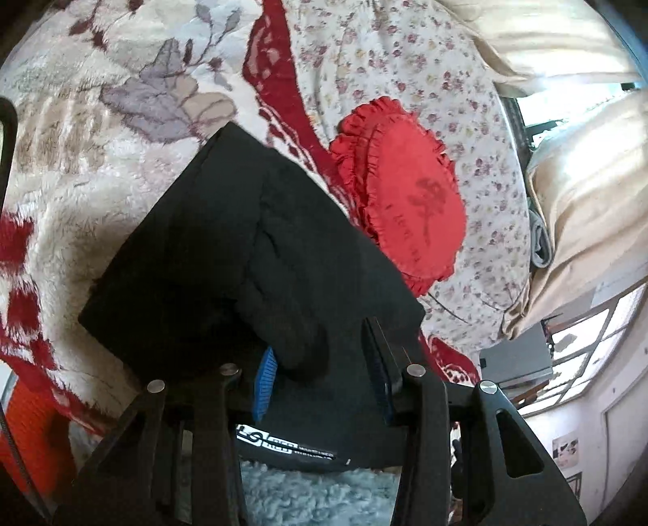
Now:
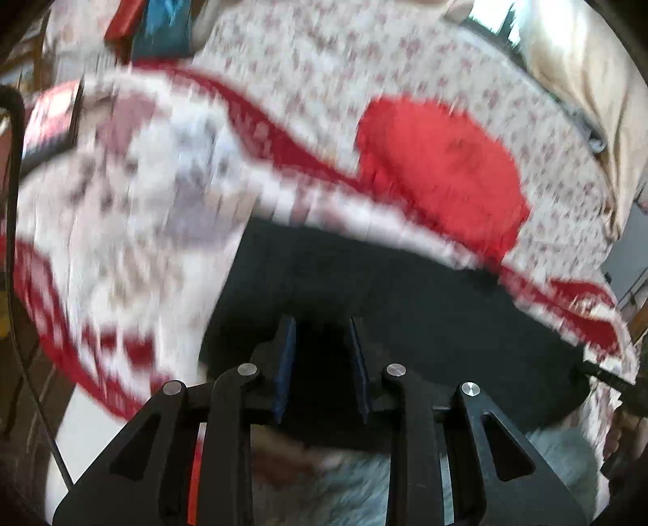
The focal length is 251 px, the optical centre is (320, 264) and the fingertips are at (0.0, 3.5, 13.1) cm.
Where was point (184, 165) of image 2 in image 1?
[181, 37]
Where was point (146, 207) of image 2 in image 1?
[113, 55]
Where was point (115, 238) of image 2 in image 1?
[61, 70]
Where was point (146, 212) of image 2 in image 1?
[108, 60]
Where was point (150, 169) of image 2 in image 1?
[148, 17]
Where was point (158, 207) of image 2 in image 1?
[124, 62]
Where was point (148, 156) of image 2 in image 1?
[160, 2]
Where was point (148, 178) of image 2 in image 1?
[139, 25]
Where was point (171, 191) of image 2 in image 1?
[150, 54]
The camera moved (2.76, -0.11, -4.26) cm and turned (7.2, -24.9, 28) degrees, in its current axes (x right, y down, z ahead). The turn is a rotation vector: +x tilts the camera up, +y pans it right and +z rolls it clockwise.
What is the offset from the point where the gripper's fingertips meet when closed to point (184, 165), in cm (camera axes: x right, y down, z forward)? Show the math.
In image 1: (181, 37)
Lens distortion: too large to triangulate
Depth ≈ 24.2 cm
Right of the camera ≈ -15.8 cm
Down from the camera ≈ -11.5 cm
From the fingertips = (right, down, depth) - fingertips = (-15.8, -11.5, 24.2) - (0.0, 3.5, 13.1) = (-15.8, -15.0, 11.1) cm
Is that point where the fingertips would close? no
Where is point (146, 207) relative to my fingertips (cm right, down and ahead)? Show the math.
In image 1: (113, 55)
Lens distortion: too large to triangulate
Depth ≈ 19.4 cm
Right of the camera ≈ -16.8 cm
Down from the camera ≈ -5.6 cm
From the fingertips = (right, down, depth) - fingertips = (-16.8, -5.6, 19.4) - (0.0, 3.5, 13.1) = (-16.8, -9.1, 6.3) cm
Is that point where the fingertips would close? no
